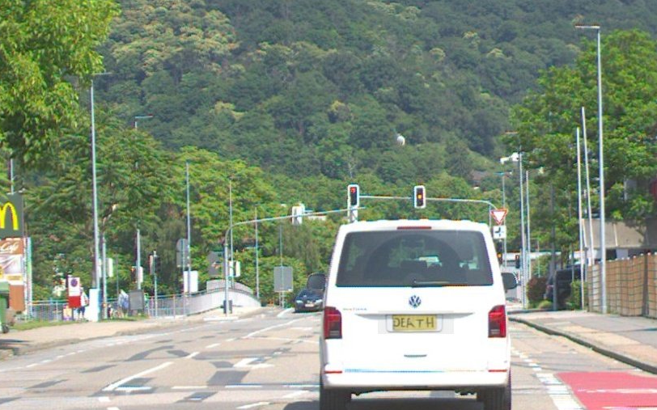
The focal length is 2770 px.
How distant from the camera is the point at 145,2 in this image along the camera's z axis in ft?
207

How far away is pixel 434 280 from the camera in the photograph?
1033 inches

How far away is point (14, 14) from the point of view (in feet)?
181

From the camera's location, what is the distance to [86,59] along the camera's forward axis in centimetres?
5765

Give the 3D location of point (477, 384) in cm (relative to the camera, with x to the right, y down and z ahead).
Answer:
(141, 169, 2610)

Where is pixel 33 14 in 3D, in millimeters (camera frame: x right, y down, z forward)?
(-5876, -3773, 55649)

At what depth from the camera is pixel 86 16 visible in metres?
56.8

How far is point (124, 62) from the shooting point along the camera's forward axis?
60.1m

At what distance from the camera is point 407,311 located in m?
26.2

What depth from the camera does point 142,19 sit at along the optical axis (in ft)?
206

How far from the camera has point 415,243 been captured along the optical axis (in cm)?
2629
